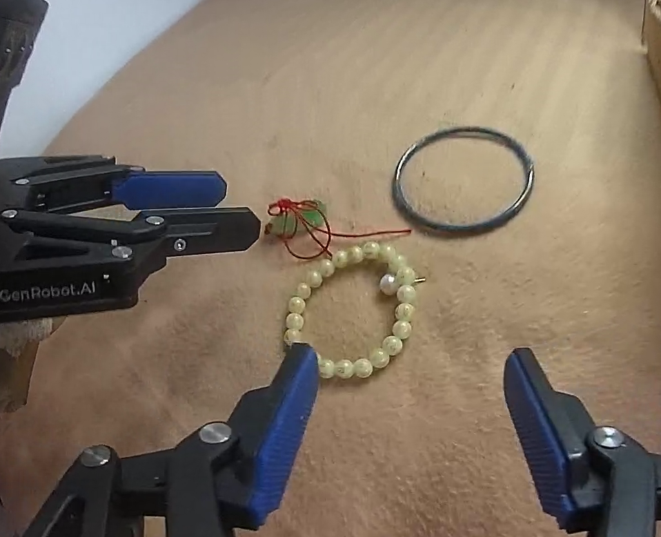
Q: Please compute the straight-line distance between the surface at (508, 480) and the surface at (536, 432). I need it in cm. Digits only.
A: 5.8
Q: Find the distance between the surface at (459, 97) and the camera. I need it in cm. Digits only.
A: 23.1
Q: Relative to the camera, is the surface at (536, 432) nearer than the surface at (459, 248)?
A: Yep.
Q: How far do you reckon the surface at (459, 248) is from the surface at (459, 97) (cm)? Digits only.
A: 10.9
Q: How far into the scene is the surface at (508, 480), counting from the camera (cm)? Digits only.
A: 12.3
Q: Let me check the distance from the surface at (80, 348) to the surface at (260, 444). I need it in cm. Digits only.
A: 21.5
